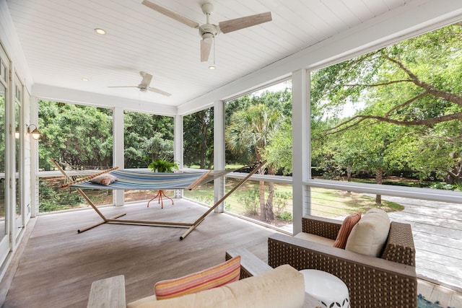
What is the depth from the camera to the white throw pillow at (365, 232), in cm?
140.9
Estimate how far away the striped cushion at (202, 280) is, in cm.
79.6
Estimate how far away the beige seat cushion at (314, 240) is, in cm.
195.2
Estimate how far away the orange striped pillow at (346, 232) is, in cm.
163.4
